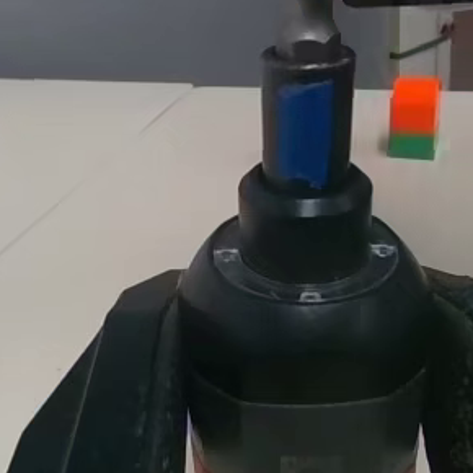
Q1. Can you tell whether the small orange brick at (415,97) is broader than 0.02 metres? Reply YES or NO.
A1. YES.

